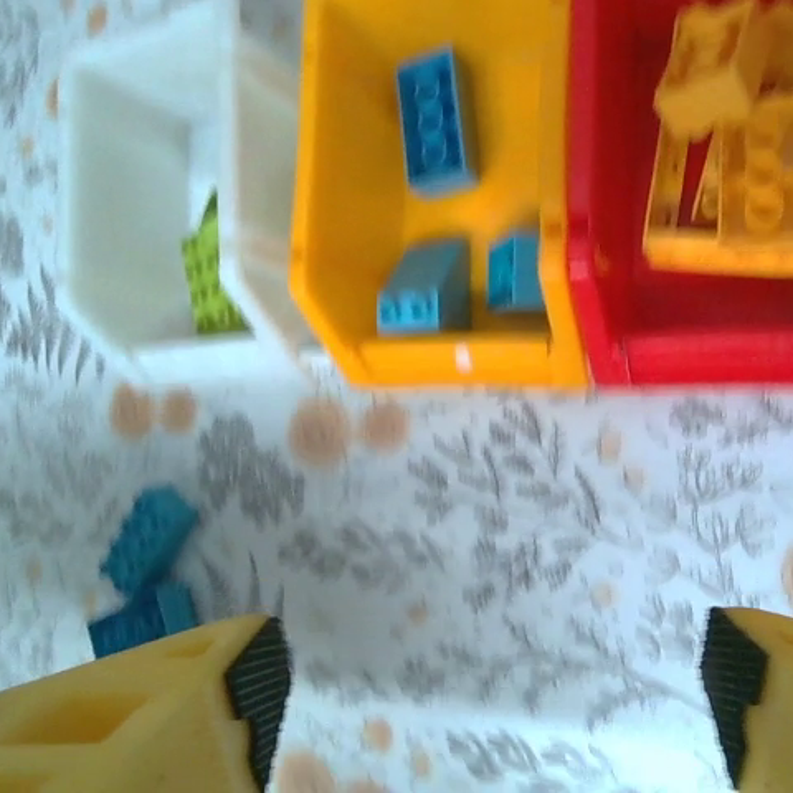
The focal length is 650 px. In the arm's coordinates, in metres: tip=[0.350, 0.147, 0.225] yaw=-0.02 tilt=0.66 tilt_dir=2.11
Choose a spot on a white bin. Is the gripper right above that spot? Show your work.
White bin: at (179, 108)
Where the gripper would land: (671, 518)
Error right in the picture: about -0.268 m
Error up in the picture: about 0.241 m
Picture right, in the arm's axes = (cos(yaw), sin(yaw)) = (cos(-0.02), sin(-0.02)) = (1.000, -0.020)
Picture up, in the arm's axes = (-sin(yaw), cos(yaw)) = (0.020, 1.000)
Move = error right * picture right + error up * picture up = -0.268 * (1.000, -0.020) + 0.241 * (0.020, 1.000) = (-0.263, 0.246) m
Target = tip + move = (0.350, 0.147) + (-0.263, 0.246) = (0.087, 0.393) m
Length of the move = sqrt((-0.263)^2 + 0.246^2) = 0.360 m
Lined up (within 0.02 m)? 0.360 >= 0.02, so no
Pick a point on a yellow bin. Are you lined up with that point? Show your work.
Yellow bin: at (359, 215)
Where the gripper would land: (671, 518)
Error right in the picture: about -0.129 m
Error up in the picture: about 0.143 m
Picture right, in the arm's axes = (cos(yaw), sin(yaw)) = (cos(-0.02), sin(-0.02)) = (1.000, -0.020)
Picture up, in the arm's axes = (-sin(yaw), cos(yaw)) = (0.020, 1.000)
Move = error right * picture right + error up * picture up = -0.129 * (1.000, -0.020) + 0.143 * (0.020, 1.000) = (-0.126, 0.146) m
Target = tip + move = (0.350, 0.147) + (-0.126, 0.146) = (0.224, 0.293) m
Length of the move = sqrt((-0.126)^2 + 0.146^2) = 0.193 m
Lined up (within 0.02 m)? 0.193 >= 0.02, so no
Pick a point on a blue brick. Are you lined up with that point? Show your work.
Blue brick: at (440, 147)
Where the gripper would land: (671, 518)
Error right in the picture: about -0.097 m
Error up in the picture: about 0.179 m
Picture right, in the arm's axes = (cos(yaw), sin(yaw)) = (cos(-0.02), sin(-0.02)) = (1.000, -0.020)
Picture up, in the arm's axes = (-sin(yaw), cos(yaw)) = (0.020, 1.000)
Move = error right * picture right + error up * picture up = -0.097 * (1.000, -0.020) + 0.179 * (0.020, 1.000) = (-0.093, 0.181) m
Target = tip + move = (0.350, 0.147) + (-0.093, 0.181) = (0.257, 0.328) m
Length of the move = sqrt((-0.093)^2 + 0.181^2) = 0.203 m
Lined up (within 0.02 m)? 0.203 >= 0.02, so no
